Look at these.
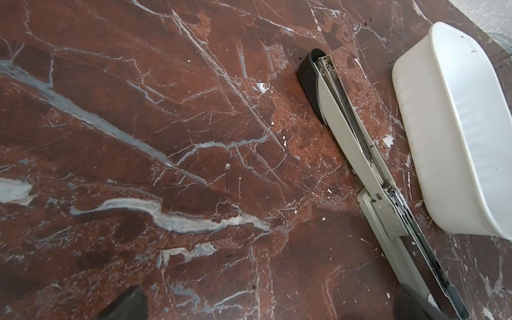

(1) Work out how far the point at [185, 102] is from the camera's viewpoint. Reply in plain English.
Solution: Maybe 19.2 cm.
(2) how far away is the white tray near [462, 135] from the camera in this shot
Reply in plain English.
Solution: Its depth is about 24.4 cm.
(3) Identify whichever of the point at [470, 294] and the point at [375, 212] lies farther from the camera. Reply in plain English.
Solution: The more distant is the point at [470, 294].
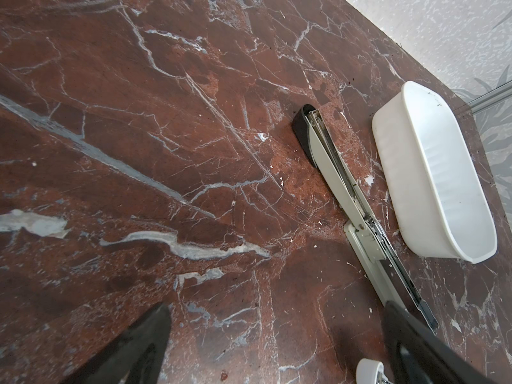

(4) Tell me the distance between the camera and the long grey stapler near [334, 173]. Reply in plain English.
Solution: Its depth is about 23.6 cm.
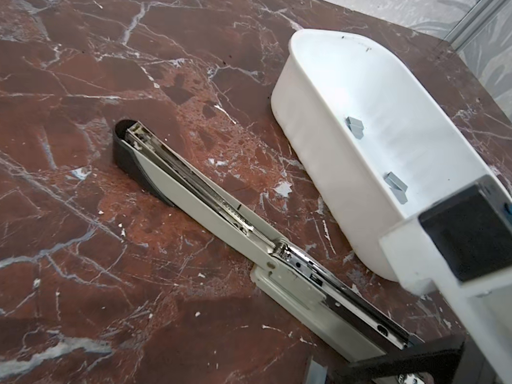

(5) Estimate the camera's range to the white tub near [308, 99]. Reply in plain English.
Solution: Roughly 30.3 cm.
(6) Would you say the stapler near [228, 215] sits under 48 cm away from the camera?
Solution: yes
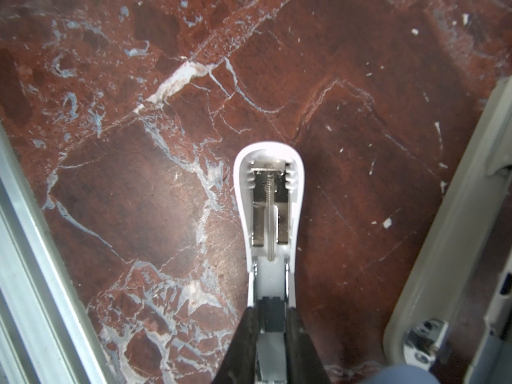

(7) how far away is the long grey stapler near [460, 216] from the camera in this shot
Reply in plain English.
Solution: About 10.0 cm from the camera.
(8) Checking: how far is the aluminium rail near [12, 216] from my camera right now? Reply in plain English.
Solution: About 14.5 cm from the camera.
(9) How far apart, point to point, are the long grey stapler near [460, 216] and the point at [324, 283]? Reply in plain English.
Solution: roughly 7.4 cm
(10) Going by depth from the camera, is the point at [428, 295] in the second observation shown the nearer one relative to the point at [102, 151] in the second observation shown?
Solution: no
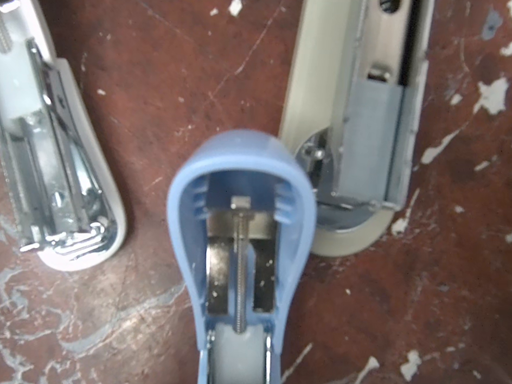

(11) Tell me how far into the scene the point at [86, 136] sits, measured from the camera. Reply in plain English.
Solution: 10.7 cm or so.
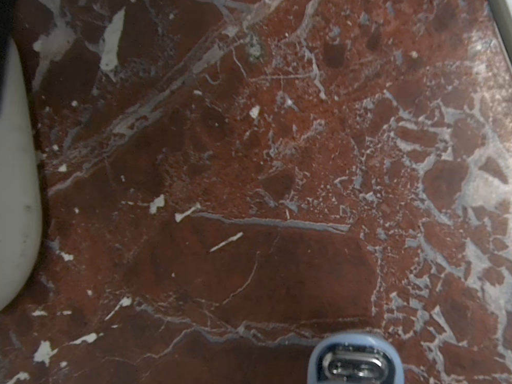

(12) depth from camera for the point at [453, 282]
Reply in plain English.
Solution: Around 10.7 cm.
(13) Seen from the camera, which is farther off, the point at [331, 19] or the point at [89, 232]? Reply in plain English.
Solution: Looks like the point at [89, 232].
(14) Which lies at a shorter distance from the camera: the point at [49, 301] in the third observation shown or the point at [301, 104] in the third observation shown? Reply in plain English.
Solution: The point at [49, 301] in the third observation shown is in front.
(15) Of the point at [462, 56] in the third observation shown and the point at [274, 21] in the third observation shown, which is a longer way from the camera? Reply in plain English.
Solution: Probably the point at [462, 56] in the third observation shown.
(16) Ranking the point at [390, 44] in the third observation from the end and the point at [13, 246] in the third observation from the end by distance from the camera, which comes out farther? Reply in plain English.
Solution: The more distant is the point at [13, 246] in the third observation from the end.
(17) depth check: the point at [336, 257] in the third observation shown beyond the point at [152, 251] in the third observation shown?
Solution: yes
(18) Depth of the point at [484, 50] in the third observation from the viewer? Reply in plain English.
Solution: It's about 79.8 cm away.
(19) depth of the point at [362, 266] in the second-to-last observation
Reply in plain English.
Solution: I'd say 11.6 cm.
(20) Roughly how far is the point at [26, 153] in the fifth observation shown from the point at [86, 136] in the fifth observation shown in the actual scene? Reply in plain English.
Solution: The distance is about 1.7 cm.
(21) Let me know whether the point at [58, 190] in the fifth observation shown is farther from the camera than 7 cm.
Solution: yes
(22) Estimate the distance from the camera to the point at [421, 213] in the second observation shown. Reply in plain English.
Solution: 26.1 cm or so.
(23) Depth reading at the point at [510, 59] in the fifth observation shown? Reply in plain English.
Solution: About 11.9 cm from the camera.
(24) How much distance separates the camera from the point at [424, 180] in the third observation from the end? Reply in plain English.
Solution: Estimated at 11.0 cm.
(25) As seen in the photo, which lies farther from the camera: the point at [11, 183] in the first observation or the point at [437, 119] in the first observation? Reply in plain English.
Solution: The point at [437, 119] in the first observation is deeper.
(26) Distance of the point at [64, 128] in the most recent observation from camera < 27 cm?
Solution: yes
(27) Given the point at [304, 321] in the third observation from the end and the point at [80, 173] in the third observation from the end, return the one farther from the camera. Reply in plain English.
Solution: That would be the point at [80, 173] in the third observation from the end.
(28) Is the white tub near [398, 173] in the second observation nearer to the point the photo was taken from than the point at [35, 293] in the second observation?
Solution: no
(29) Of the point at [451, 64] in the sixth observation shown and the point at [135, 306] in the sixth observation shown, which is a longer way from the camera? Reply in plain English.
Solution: My answer is the point at [135, 306] in the sixth observation shown.
